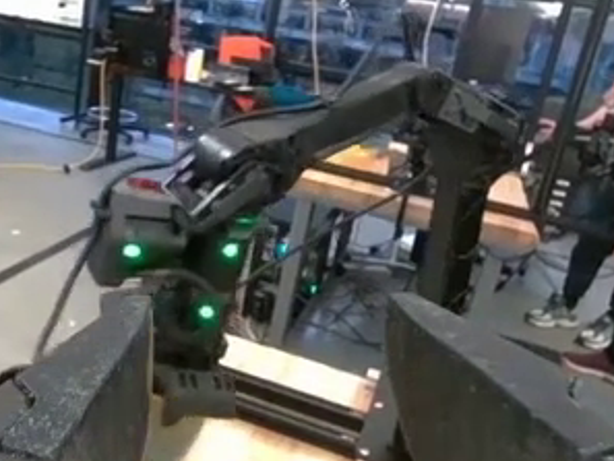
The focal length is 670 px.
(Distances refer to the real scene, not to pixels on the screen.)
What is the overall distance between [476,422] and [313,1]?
5.147 meters

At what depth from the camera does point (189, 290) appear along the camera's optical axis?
0.561 metres

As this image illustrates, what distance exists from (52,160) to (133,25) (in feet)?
3.614

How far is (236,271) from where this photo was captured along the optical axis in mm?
574

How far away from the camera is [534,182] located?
109.89 inches

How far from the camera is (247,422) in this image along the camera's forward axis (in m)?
0.834

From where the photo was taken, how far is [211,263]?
560 millimetres

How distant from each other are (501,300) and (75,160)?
2.961m

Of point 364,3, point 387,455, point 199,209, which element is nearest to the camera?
point 199,209

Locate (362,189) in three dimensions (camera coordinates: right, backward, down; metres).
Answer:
(0.180, -2.357, -0.144)

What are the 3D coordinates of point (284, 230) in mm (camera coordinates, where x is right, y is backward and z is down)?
(-125, -3274, -2)

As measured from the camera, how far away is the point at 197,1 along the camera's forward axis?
4.909 metres

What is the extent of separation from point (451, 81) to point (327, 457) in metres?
0.452

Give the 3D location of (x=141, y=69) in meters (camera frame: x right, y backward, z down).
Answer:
(-1.188, -4.622, -1.152)

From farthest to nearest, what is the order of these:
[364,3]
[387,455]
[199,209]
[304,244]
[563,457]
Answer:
[364,3] → [304,244] → [387,455] → [199,209] → [563,457]

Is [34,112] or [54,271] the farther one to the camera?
[34,112]

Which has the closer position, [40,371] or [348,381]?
[40,371]

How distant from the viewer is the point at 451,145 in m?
0.664

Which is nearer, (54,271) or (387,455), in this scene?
(387,455)

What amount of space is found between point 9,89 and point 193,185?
5266 millimetres

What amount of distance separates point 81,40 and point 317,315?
3.334 metres

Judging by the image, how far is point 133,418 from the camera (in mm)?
87

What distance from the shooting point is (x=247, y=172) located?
0.547 metres
